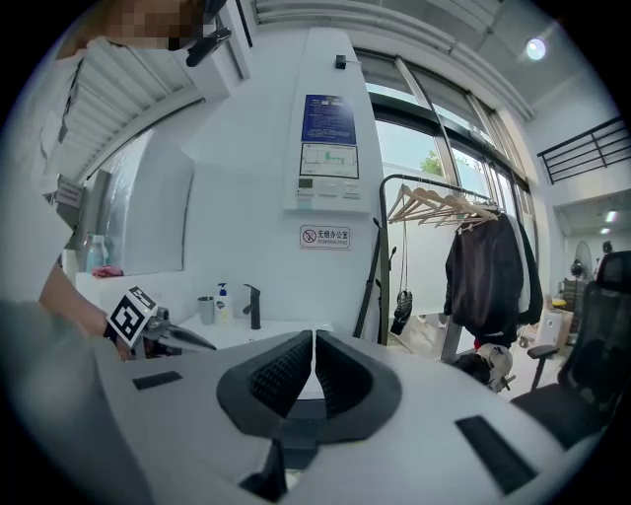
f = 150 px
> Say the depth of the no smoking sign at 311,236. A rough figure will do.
Approx. 73 cm
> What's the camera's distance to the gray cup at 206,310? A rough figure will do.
Approx. 56 cm
